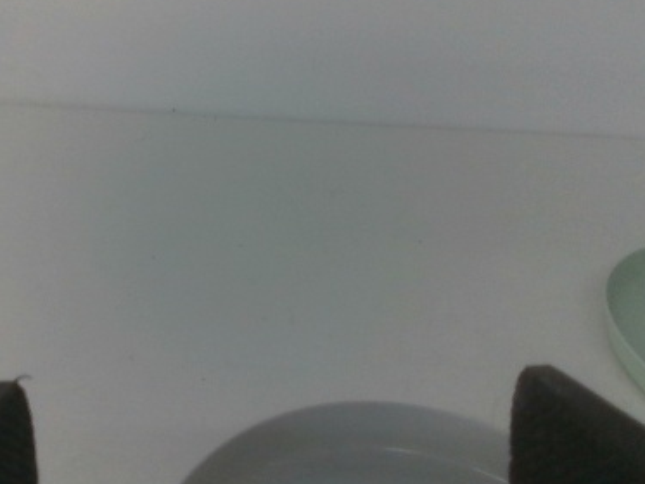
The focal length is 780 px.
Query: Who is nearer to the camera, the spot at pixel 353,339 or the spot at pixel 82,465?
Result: spot at pixel 82,465
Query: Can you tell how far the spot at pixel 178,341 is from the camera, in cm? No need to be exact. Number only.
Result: 39
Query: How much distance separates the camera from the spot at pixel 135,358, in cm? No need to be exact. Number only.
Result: 37
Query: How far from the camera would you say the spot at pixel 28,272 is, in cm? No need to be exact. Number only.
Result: 42
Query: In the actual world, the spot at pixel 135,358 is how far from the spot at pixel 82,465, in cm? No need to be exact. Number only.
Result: 7
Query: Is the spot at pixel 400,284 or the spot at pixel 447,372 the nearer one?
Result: spot at pixel 447,372
